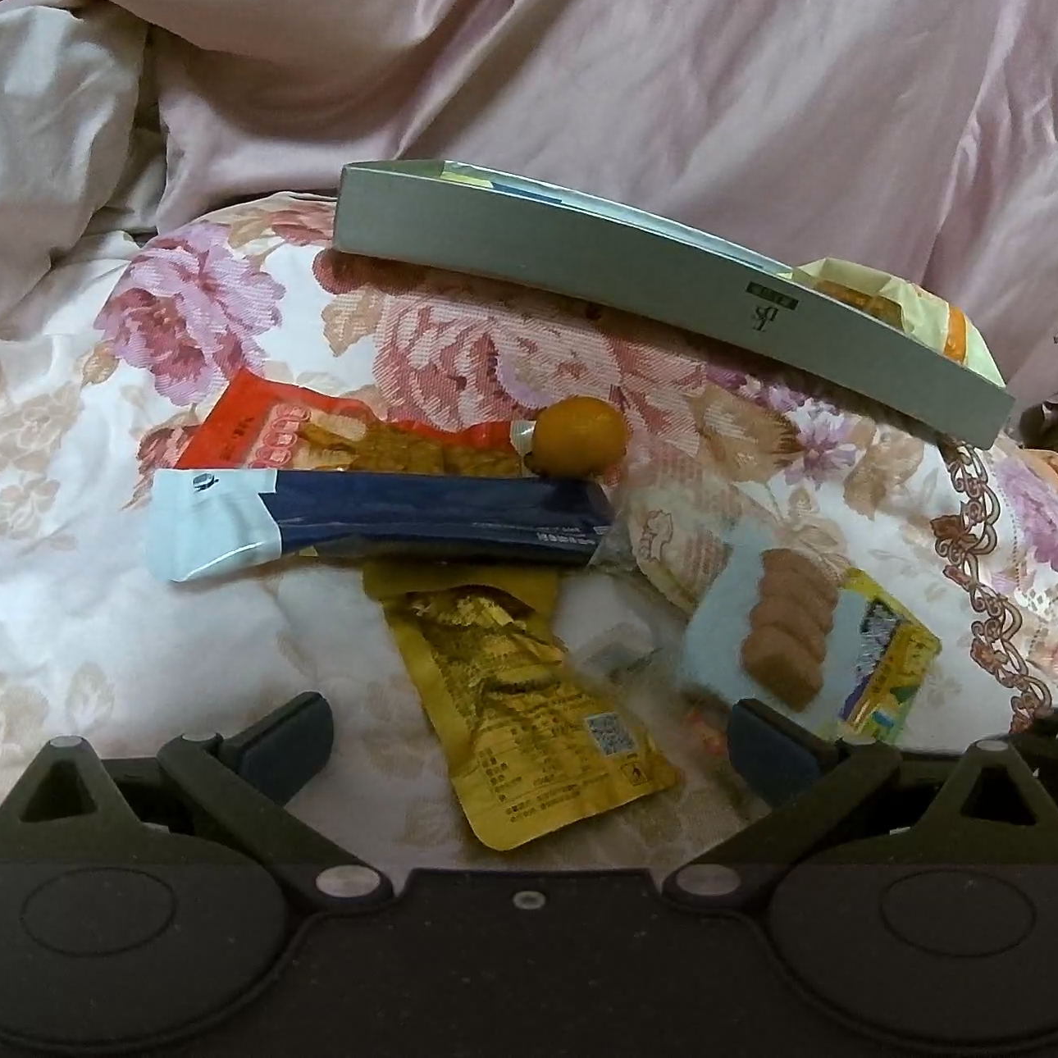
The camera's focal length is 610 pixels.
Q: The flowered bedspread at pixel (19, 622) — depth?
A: 5.4 inches
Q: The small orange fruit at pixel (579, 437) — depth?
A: 9.0 inches
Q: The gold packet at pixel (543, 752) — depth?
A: 6.0 inches
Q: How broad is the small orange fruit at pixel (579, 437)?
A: 1.5 inches
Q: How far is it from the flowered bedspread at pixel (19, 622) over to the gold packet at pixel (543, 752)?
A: 6.3 inches
